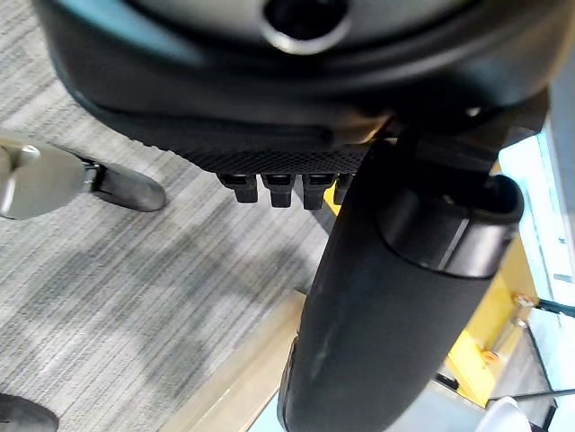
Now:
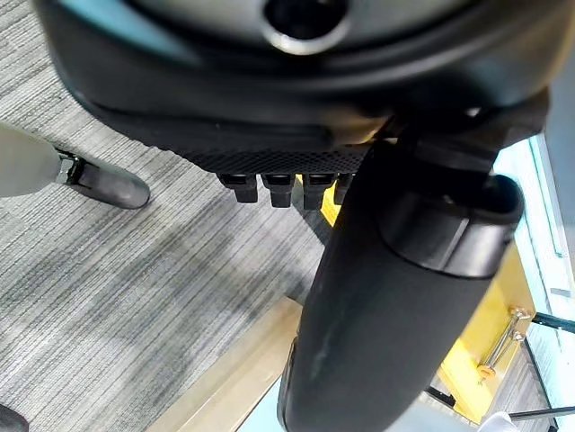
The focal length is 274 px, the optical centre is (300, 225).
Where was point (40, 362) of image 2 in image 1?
[68, 360]
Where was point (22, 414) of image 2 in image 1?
[53, 410]
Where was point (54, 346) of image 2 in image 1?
[80, 345]
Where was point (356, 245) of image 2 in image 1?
on the gripper
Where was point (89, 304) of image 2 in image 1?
[112, 304]
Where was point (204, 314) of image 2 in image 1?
[219, 310]
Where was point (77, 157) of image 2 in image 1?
[97, 164]
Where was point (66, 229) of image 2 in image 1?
[87, 233]
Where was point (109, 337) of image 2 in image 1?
[131, 335]
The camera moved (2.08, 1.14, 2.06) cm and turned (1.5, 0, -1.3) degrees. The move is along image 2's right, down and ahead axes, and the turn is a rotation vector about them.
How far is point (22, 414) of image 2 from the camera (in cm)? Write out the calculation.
Match in image 1: (53, 410)
Lens distortion: too large to triangulate
Depth by eye ≈ 44.0 cm
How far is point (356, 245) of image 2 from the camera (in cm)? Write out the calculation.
Match in image 1: it moves with the camera, so can't triangulate
Depth by eye ≈ 7.3 cm
